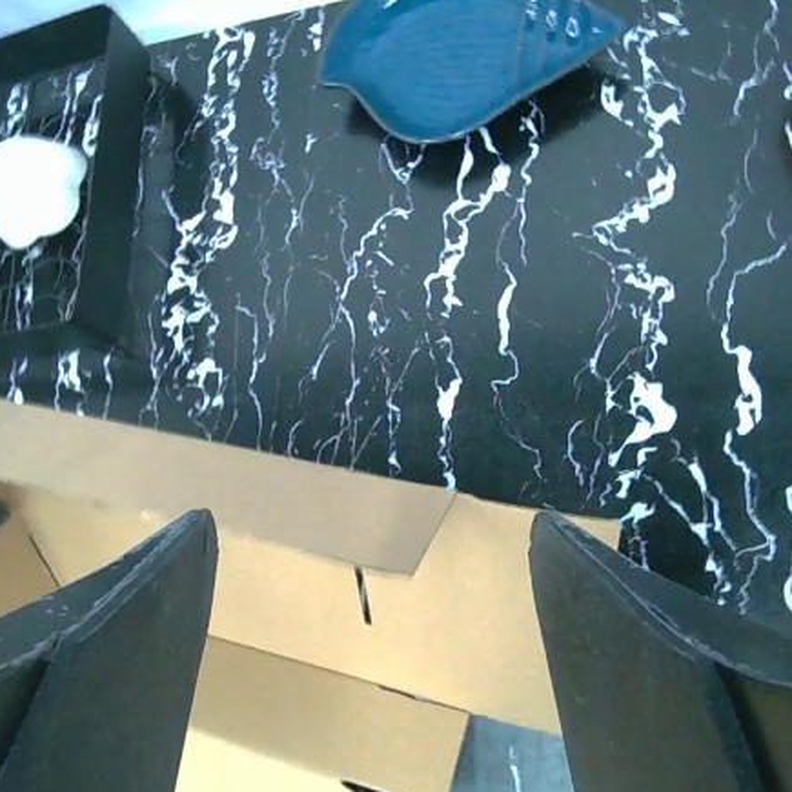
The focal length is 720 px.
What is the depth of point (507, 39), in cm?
50.6
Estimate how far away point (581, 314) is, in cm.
45.3
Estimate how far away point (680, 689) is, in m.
0.076
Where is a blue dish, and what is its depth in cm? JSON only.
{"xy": [434, 57], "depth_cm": 52.4}
